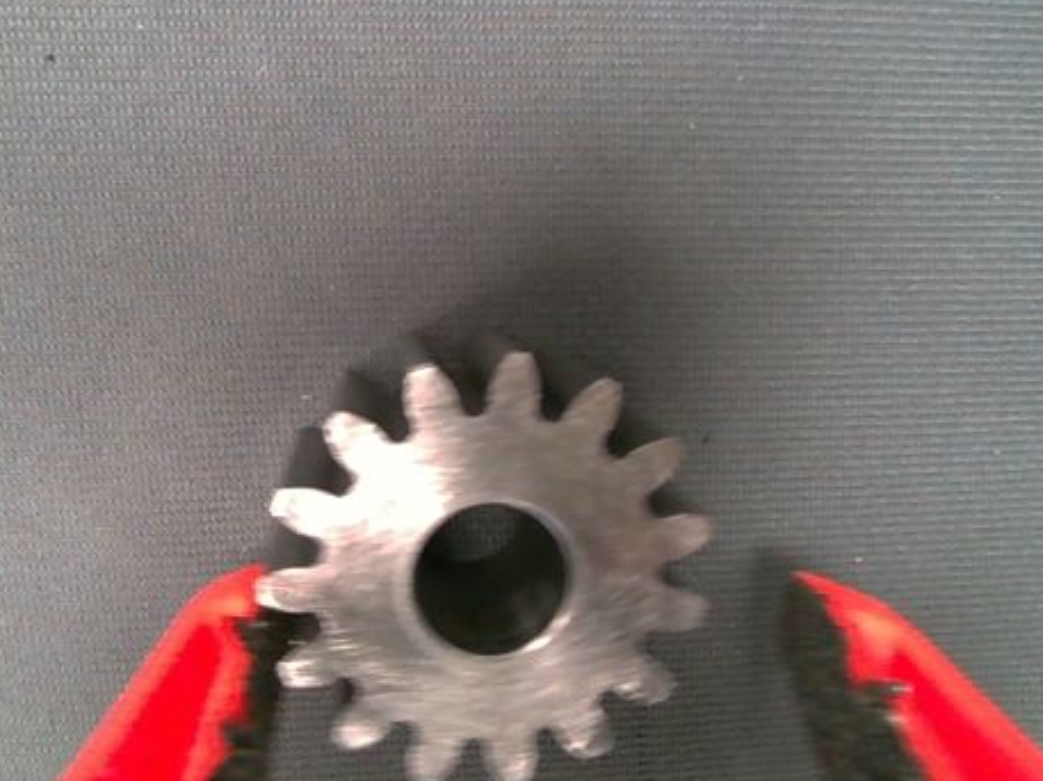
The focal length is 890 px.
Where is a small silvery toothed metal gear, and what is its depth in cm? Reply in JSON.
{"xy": [551, 473], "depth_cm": 8.1}
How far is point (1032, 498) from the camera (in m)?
0.111
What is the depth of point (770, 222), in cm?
10.2
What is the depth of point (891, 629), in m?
0.088
